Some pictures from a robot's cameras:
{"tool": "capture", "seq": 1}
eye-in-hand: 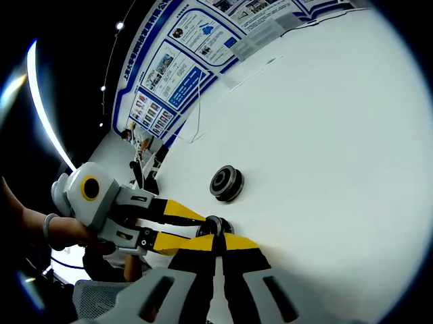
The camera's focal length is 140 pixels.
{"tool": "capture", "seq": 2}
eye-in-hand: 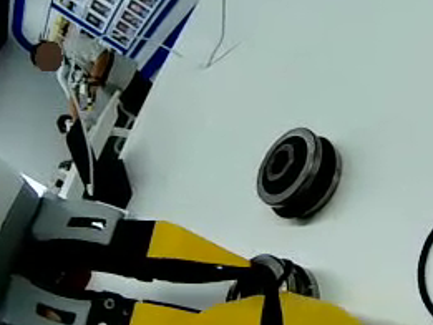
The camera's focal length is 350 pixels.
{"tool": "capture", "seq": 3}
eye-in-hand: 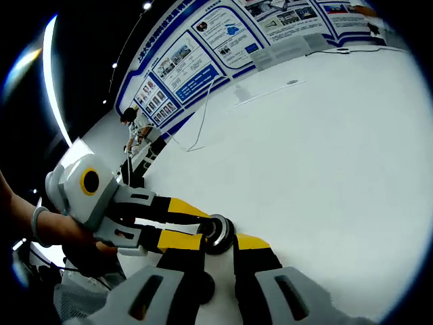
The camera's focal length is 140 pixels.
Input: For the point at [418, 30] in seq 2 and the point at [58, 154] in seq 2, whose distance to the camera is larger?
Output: The point at [58, 154] in seq 2.
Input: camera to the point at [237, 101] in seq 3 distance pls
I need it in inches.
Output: 19.7 inches.
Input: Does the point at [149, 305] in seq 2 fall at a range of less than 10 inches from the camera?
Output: Yes.
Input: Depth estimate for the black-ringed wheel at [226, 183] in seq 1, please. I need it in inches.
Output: 6.2 inches.
